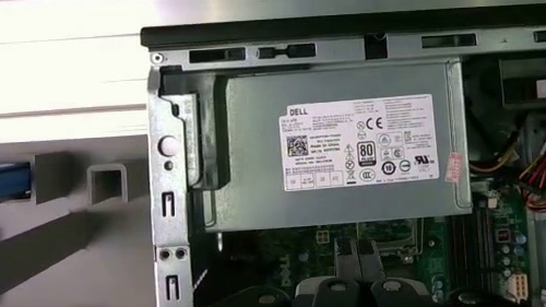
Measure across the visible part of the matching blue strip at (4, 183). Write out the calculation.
Real size: about 2.5 cm
Edge pixels: (3, 165), (6, 200)
Size in the image = sqrt((6 - 3)^2 + (200 - 165)^2) = 35 px
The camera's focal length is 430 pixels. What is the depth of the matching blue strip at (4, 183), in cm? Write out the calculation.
Distance = focal length * real size / size in the image = 430 * 2.5 / 35 = 30.7 cm
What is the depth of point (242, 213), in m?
0.21
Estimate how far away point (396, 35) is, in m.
0.21
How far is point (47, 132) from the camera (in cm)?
36.9
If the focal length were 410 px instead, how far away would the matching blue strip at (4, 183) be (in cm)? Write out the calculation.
Distance = focal length * real size / size in the image = 410 * 2.5 / 35 = 29.3 cm
